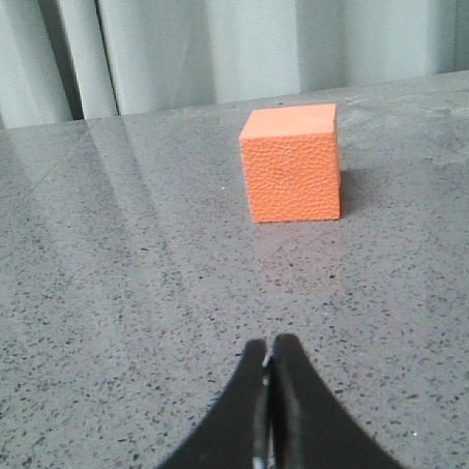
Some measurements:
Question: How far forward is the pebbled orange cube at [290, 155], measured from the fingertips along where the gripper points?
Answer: 21.4 centimeters.

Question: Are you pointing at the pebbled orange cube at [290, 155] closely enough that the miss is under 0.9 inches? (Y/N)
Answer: Y.

